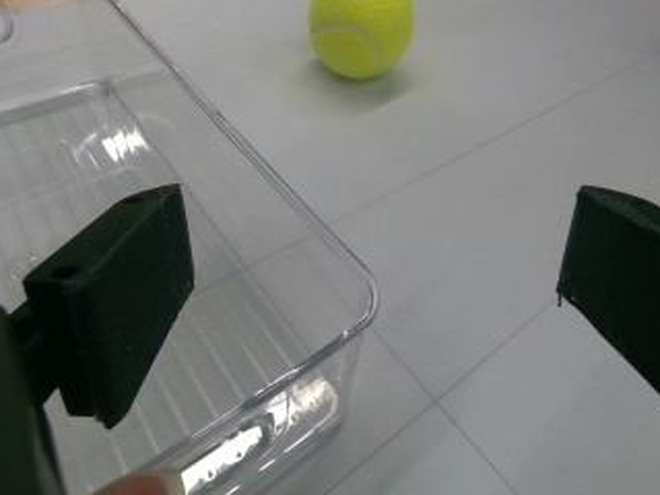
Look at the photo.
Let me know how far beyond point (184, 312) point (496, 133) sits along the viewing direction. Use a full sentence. Along the optical axis, point (496, 133) lies beyond point (184, 312) by 9.0 centimeters.
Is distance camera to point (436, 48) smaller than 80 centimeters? Yes.
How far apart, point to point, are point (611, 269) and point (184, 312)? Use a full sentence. The direct distance between point (611, 269) and point (184, 312) works out to 14.8 centimeters.
